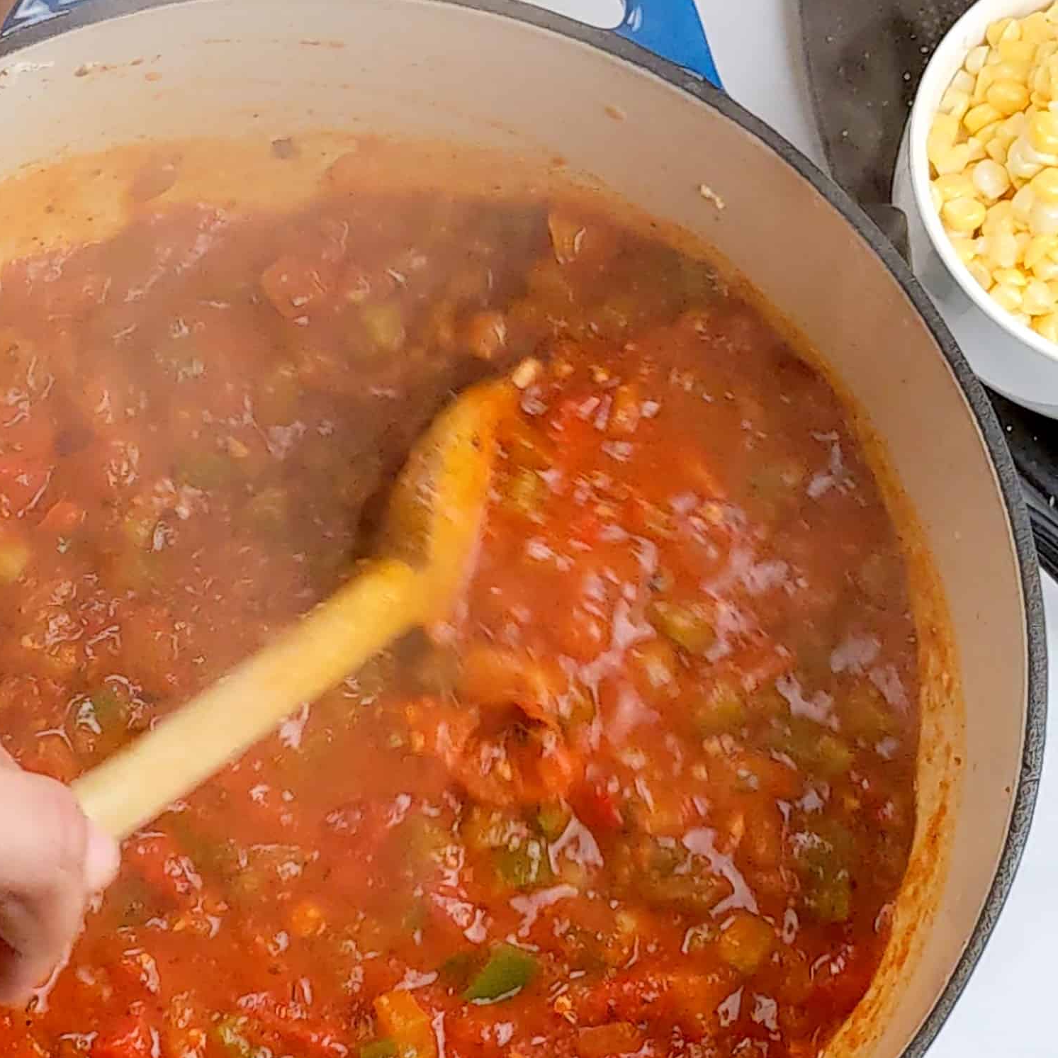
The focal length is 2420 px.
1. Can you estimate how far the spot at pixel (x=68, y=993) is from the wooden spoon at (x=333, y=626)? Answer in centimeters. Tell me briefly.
8.3 cm or so.
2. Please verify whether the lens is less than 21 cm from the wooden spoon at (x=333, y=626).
no
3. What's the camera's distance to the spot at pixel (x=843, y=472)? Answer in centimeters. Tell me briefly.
About 48.0 cm from the camera.
